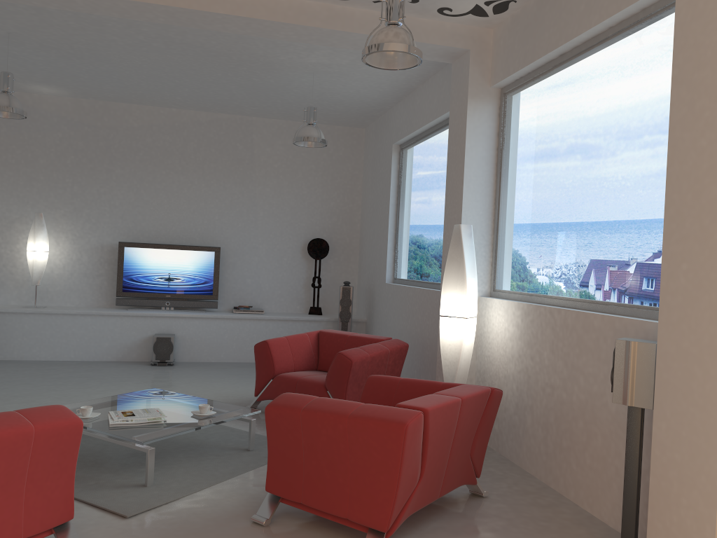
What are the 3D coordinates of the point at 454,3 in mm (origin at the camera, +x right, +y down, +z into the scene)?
(752, -2077, 4853)

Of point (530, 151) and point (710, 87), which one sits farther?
point (530, 151)

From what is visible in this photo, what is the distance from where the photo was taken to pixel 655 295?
3472 millimetres

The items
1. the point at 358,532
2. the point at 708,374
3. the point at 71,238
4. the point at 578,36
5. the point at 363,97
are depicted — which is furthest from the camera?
the point at 71,238

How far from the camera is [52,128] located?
8432 mm

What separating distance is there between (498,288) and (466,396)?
6.74 feet

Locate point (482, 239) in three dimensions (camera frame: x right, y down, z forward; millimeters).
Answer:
(1071, -257, 5353)

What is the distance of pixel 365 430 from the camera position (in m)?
3.02

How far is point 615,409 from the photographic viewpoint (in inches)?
140

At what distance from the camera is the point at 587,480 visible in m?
3.78

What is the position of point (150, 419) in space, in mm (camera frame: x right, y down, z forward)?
(-1395, 1006, 4158)

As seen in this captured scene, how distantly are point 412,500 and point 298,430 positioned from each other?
26.9 inches

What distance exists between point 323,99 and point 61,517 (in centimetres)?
607

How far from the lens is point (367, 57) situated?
3927mm

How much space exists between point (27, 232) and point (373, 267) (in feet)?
15.4

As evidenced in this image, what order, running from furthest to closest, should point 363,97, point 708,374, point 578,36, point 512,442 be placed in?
1. point 363,97
2. point 512,442
3. point 578,36
4. point 708,374

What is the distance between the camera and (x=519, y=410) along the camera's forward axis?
4.61 meters

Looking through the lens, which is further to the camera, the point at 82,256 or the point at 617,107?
the point at 82,256

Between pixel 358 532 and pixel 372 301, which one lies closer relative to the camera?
pixel 358 532

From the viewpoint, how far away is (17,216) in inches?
329

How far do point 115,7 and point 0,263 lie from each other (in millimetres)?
4989

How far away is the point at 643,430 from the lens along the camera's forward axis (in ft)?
10.3

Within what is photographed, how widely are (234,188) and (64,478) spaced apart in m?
6.51
